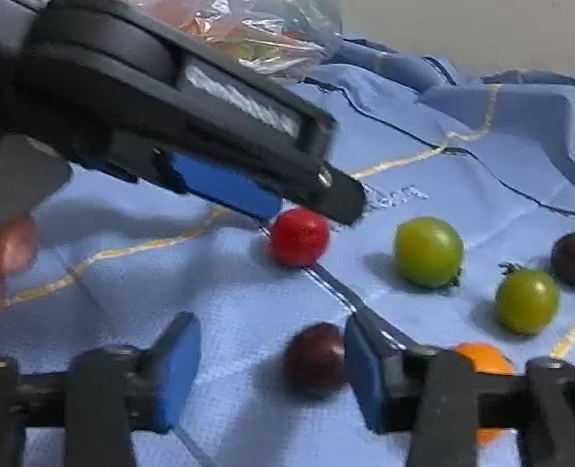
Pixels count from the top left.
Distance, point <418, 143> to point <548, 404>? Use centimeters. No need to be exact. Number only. 33
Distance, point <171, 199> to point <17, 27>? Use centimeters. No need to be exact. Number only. 18
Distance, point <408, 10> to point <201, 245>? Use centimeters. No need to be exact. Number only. 33
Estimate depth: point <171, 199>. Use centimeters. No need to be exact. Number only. 29
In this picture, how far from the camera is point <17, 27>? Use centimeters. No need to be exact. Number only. 12
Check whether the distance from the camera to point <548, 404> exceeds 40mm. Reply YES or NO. YES
